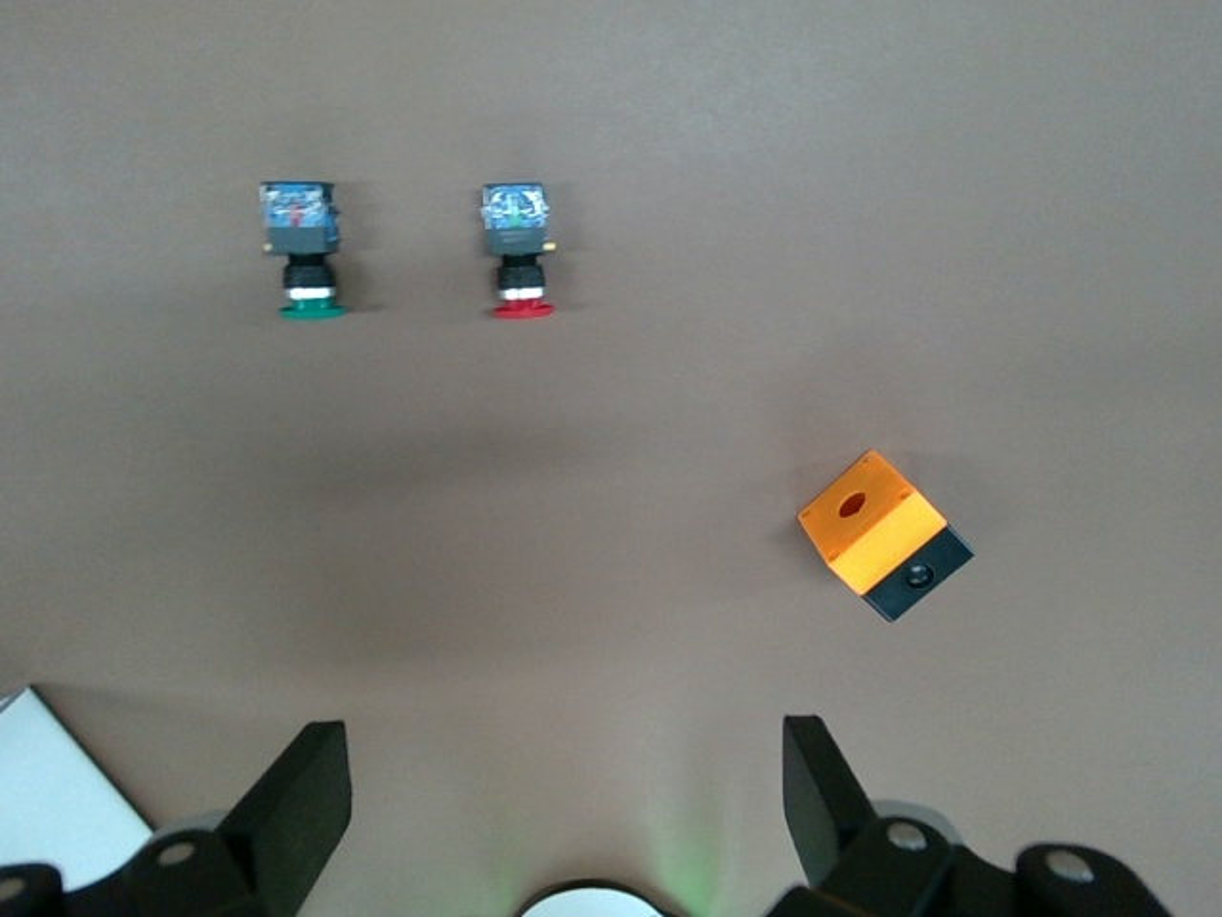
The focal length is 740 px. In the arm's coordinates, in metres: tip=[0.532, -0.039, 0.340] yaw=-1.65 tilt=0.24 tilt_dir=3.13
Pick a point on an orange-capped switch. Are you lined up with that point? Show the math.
Orange-capped switch: pixel (881, 535)
Going straight down, the gripper lands at: (584, 370)
Error right in the picture ≈ 0.184 m
Error up in the picture ≈ -0.091 m
Picture right, in the arm's axes = (cos(yaw), sin(yaw)) = (cos(-1.65), sin(-1.65)) = (-0.079, -0.997)
Picture up, in the arm's axes = (-sin(yaw), cos(yaw)) = (0.997, -0.079)
Move = error right * picture right + error up * picture up = 0.184 * (-0.079, -0.997) + (-0.091) * (0.997, -0.079) = (-0.105, -0.176) m
Target = tip + move = (0.532, -0.039) + (-0.105, -0.176) = (0.427, -0.215) m
Distance to move = sqrt((-0.105)^2 + (-0.176)^2) = 0.205 m
Lined up (within 0.02 m)? 0.205 >= 0.02, so no
